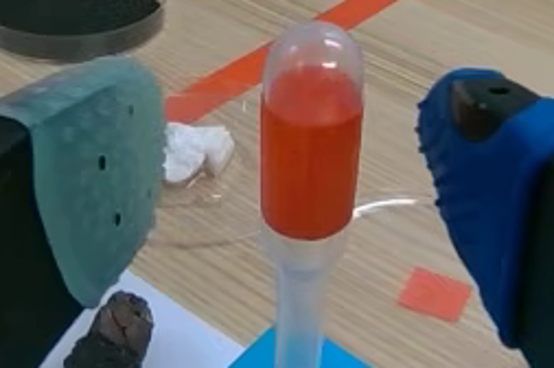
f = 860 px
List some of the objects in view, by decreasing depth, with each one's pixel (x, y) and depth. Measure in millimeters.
1. white cotton ball: [217, 143]; 324 mm
2. white cotton ball: [185, 154]; 315 mm
3. petri dish: [211, 209]; 310 mm

